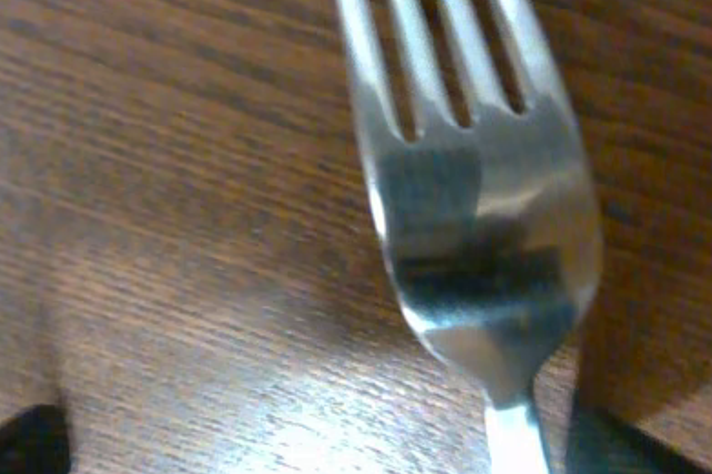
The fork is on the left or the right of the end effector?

right

